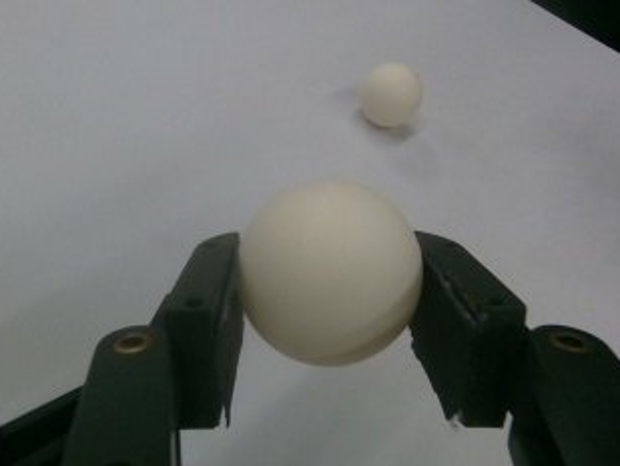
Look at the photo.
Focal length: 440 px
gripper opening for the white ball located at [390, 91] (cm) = 3.8
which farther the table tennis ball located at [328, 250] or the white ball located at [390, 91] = white ball
